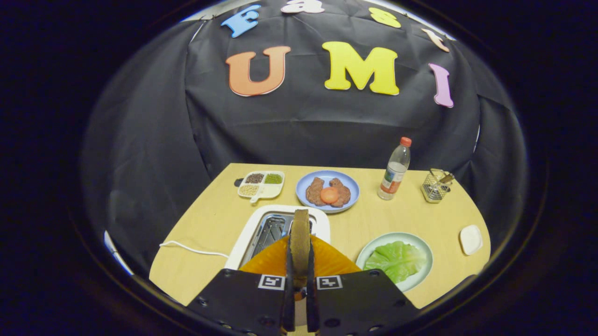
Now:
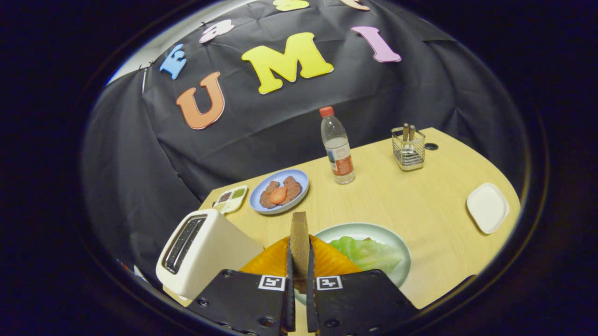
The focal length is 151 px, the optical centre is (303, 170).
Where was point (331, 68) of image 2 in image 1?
[396, 92]
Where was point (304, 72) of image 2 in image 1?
[373, 85]
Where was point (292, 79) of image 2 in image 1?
[360, 87]
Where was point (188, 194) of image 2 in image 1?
[197, 160]
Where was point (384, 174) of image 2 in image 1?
[411, 198]
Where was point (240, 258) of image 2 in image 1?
hidden
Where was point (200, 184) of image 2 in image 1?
[215, 151]
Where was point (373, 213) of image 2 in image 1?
[406, 227]
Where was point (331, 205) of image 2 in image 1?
[374, 215]
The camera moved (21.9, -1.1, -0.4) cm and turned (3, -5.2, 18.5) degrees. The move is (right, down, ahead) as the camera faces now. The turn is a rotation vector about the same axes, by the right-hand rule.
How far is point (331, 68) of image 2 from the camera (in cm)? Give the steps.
Same point in image 1: (396, 92)
Lens distortion: too large to triangulate
Depth: about 51.4 cm
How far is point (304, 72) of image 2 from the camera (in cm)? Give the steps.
Same point in image 1: (373, 85)
Lens distortion: too large to triangulate
Depth: about 53.7 cm
